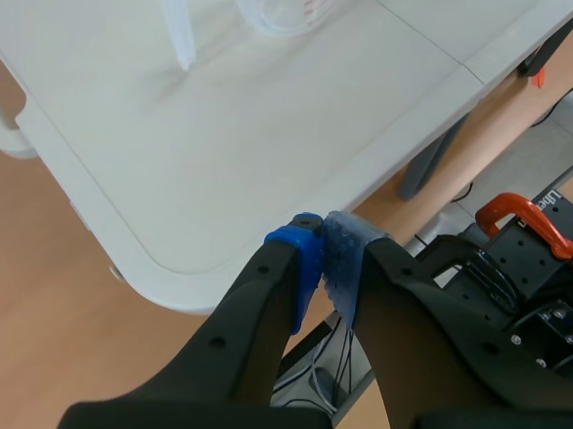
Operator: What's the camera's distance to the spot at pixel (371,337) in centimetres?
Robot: 10.3 centimeters
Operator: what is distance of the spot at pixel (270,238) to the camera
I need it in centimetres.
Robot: 11.2 centimeters
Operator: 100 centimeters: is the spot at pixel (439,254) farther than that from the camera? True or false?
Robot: False
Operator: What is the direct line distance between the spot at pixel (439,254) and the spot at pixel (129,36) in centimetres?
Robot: 39.6 centimeters
